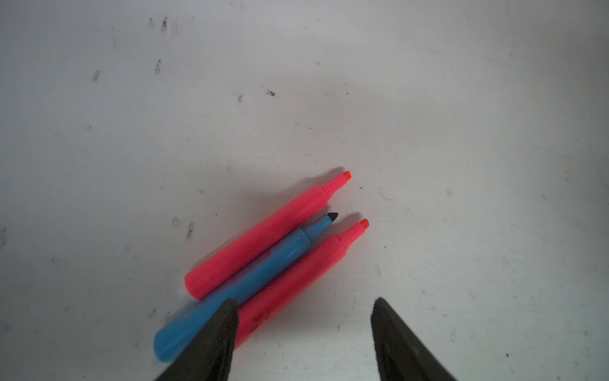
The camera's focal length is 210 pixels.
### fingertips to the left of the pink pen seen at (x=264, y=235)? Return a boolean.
False

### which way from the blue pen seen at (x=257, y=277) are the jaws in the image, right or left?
Right.

